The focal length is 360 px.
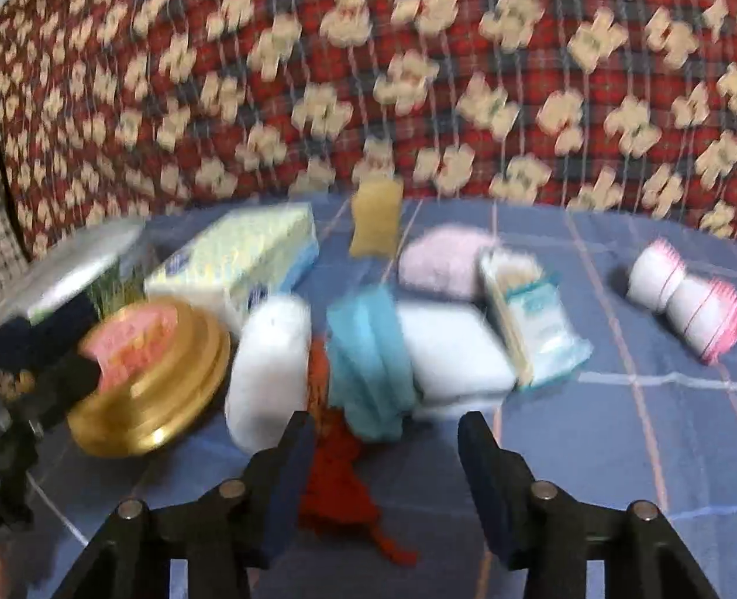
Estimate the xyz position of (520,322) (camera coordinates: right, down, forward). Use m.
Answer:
(0.082, 0.011, 0.182)

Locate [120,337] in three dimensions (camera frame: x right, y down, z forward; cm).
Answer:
(-15.3, 2.0, 18.2)

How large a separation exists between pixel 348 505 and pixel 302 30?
0.466 meters

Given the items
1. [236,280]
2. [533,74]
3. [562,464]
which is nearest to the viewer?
[562,464]

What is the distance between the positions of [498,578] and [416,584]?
0.110 feet

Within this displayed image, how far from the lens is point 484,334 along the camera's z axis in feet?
0.613

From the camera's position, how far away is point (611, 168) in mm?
358

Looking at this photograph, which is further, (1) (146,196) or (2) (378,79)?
(1) (146,196)

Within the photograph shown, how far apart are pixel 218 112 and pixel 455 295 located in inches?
16.44

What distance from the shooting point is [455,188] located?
445 mm

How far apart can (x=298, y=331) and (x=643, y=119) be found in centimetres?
45.9

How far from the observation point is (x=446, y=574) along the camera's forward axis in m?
0.110

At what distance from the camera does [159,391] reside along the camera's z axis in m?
0.150

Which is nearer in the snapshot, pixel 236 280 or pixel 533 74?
pixel 236 280

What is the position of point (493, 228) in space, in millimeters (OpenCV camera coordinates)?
(134, -78, 365)

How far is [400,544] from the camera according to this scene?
12.4 cm

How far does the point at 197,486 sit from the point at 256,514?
0.117m

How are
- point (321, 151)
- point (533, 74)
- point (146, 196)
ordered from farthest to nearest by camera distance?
point (146, 196) > point (321, 151) > point (533, 74)

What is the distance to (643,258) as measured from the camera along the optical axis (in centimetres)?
21.6

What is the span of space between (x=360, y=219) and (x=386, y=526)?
0.786 feet

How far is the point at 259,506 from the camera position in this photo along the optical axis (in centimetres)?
7.0

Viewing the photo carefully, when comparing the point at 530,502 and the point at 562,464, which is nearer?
the point at 530,502

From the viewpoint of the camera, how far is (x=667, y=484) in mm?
115
